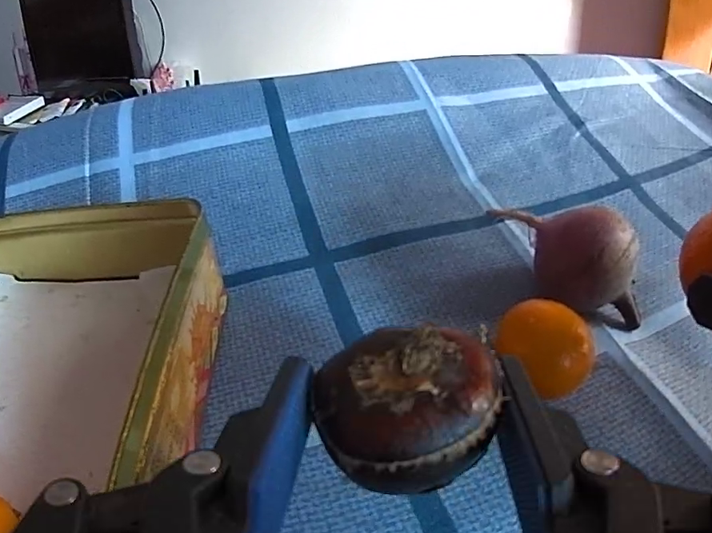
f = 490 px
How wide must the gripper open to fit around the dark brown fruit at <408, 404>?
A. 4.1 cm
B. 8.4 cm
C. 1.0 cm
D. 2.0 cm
A.
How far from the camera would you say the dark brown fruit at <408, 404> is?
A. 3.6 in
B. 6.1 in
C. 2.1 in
A.
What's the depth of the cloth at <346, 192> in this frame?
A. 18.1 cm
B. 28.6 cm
B.
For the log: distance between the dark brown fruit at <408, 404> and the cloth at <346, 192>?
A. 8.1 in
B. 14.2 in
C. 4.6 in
A.
